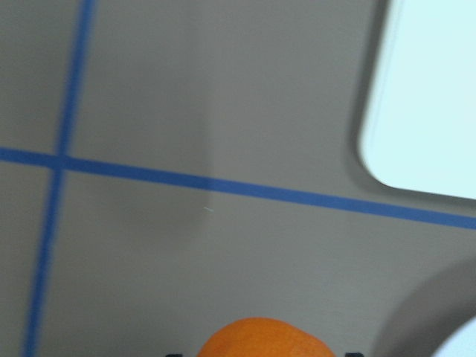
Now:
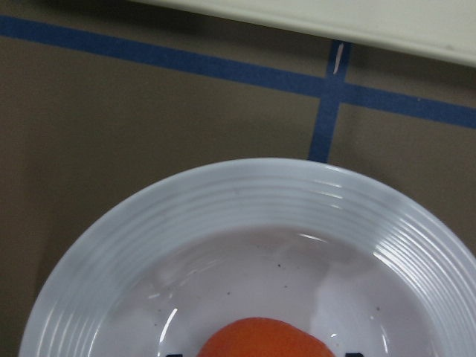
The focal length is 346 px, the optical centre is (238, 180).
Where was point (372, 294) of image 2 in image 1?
out of view
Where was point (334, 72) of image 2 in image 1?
out of view
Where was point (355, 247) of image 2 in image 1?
out of view
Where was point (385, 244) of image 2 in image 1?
out of view
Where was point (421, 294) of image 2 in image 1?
out of view
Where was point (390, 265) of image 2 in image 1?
out of view
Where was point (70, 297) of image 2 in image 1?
out of view
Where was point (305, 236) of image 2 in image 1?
out of view
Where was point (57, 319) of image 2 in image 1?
out of view
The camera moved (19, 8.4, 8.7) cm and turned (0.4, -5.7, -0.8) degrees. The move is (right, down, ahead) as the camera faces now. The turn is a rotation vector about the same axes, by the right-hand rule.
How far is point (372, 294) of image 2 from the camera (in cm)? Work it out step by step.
In image 1: out of view, so can't triangulate
Depth by eye ≈ 16.1 cm
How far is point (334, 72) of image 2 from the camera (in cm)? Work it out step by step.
In image 1: out of view, so can't triangulate
Depth by eye ≈ 17.1 cm
